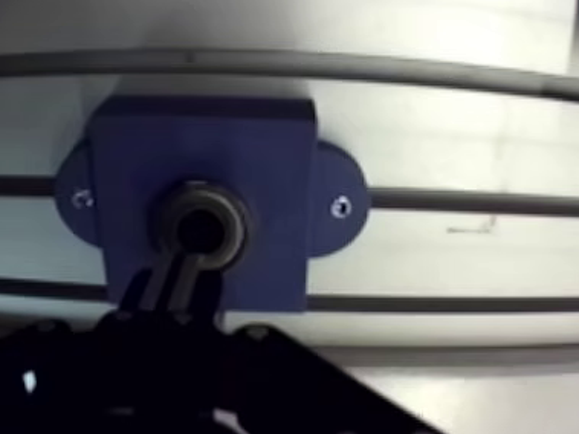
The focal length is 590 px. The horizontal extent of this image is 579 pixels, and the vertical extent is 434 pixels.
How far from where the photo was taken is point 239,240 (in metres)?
0.19

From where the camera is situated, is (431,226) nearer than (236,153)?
No

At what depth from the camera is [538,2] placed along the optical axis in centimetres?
18.9

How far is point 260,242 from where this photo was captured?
0.20 m

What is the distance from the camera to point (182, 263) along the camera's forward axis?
0.17m

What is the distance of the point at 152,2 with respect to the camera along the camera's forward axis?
18.9cm

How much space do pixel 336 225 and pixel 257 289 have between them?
0.04 meters

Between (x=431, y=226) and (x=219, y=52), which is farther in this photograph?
(x=431, y=226)

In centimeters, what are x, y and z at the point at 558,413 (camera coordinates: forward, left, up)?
(26.7, -13.9, -10.1)

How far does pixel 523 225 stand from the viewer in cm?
23.0

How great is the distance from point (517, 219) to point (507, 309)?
48mm

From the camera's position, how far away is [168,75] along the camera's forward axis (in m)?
0.20

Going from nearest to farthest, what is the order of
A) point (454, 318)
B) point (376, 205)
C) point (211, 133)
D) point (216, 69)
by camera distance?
1. point (211, 133)
2. point (216, 69)
3. point (376, 205)
4. point (454, 318)

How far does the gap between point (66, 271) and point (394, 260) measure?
0.14 metres

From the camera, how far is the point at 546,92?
0.692 feet

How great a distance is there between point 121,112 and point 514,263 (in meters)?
0.17

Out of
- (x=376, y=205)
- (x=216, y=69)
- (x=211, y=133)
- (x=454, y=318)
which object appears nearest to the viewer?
(x=211, y=133)

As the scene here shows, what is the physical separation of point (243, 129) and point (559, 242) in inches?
5.71

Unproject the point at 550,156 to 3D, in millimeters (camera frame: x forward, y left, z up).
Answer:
(216, -104, 24)

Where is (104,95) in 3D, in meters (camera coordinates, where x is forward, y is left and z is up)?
(0.204, 0.068, 0.044)

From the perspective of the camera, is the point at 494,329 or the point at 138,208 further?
the point at 494,329

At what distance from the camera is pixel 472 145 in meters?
0.21

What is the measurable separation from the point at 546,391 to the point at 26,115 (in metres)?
0.26
